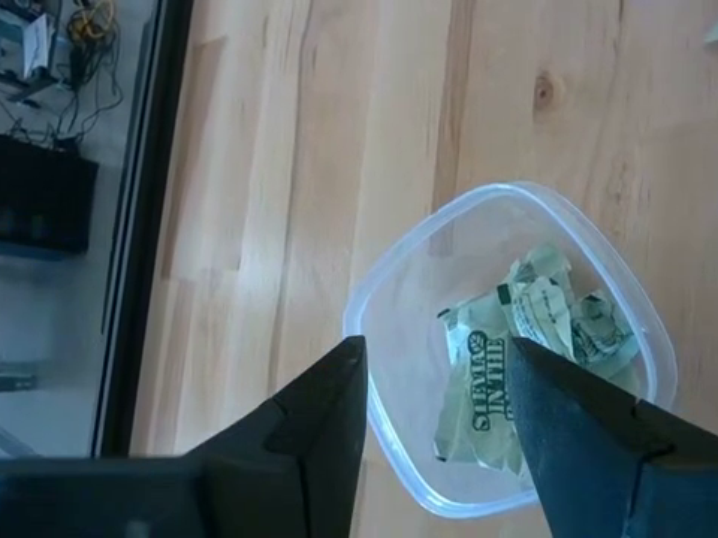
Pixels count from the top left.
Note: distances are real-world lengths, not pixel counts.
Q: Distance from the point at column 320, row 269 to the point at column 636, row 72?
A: 16.5 cm.
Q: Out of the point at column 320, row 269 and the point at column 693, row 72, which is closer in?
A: The point at column 693, row 72.
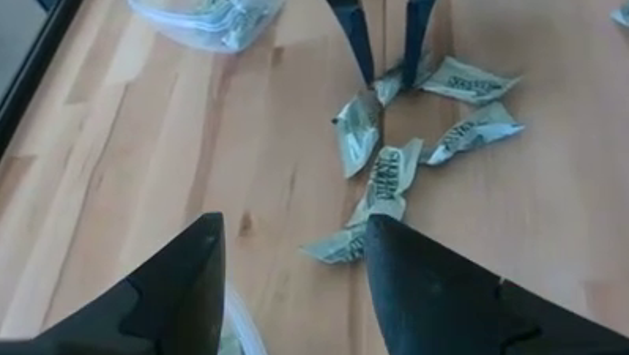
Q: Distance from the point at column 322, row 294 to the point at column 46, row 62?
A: 41.0 cm.
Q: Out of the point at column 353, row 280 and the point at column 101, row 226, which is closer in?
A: The point at column 353, row 280.
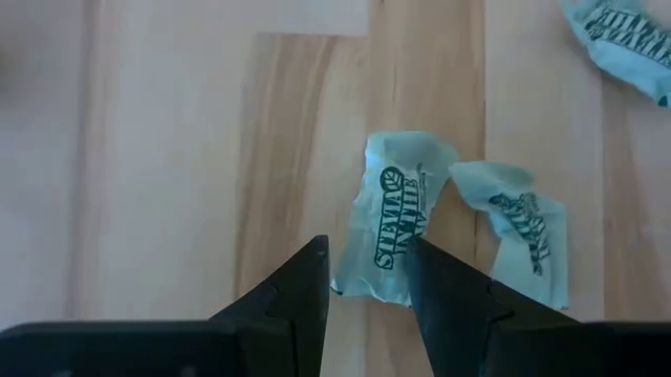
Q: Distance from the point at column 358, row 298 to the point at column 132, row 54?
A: 11.6 cm.
